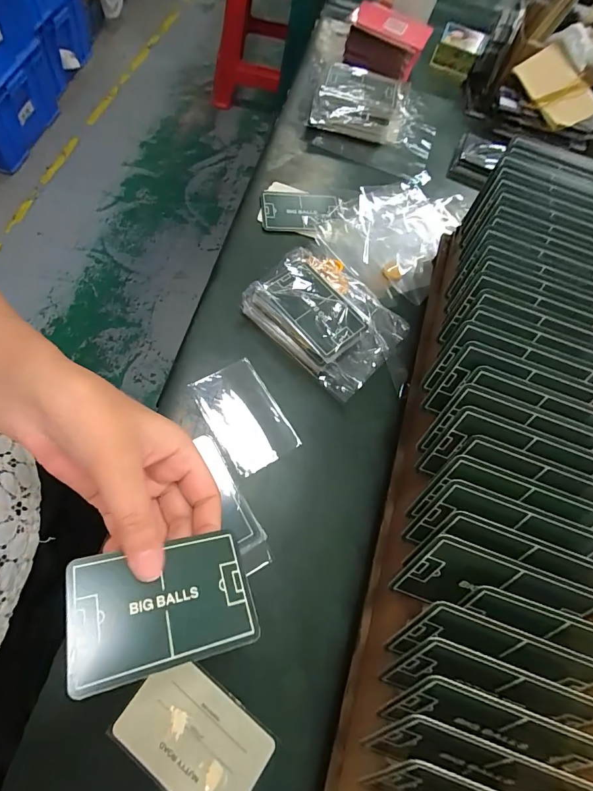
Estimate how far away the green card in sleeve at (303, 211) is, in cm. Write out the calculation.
Opposite edges: (259, 198), (337, 203)
Actual size ≈ 8.1 cm
Size in the image = √((337 − 259)² + (203 − 198)²) = 78 px
Focal length ≈ 370 px
Depth = focal length × actual size / size in the image = 370 × 8.1 / 78 = 38.4 cm
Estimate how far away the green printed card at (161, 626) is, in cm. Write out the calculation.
Opposite edges: (65, 634), (249, 587)
Actual size ≈ 9.1 cm
Size in the image = √((249 − 65)² + (634 − 587)²) = 190 px
Depth = focal length × actual size / size in the image = 370 × 9.1 / 190 = 17.7 cm
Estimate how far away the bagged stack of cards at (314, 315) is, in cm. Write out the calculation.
Opposite edges: (273, 269), (379, 367)
Actual size ≈ 12.5 cm
Size in the image = √((379 − 273)² + (367 − 269)²) = 144 px
Depth = focal length × actual size / size in the image = 370 × 12.5 / 144 = 32.1 cm
